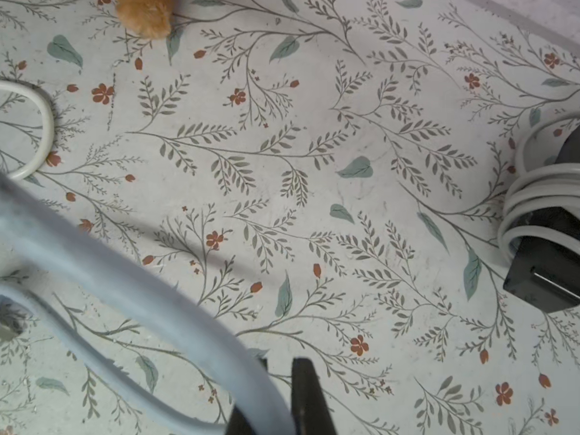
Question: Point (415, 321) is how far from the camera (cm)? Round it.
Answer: Somewhere near 28 centimeters.

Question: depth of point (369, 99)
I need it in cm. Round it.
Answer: Around 29 centimeters.

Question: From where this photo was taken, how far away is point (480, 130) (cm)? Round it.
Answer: Around 30 centimeters.

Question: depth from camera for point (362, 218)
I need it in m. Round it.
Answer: 0.28 meters, roughly.

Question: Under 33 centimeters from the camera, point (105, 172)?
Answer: yes

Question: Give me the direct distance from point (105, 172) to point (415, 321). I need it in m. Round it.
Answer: Just about 0.28 meters.

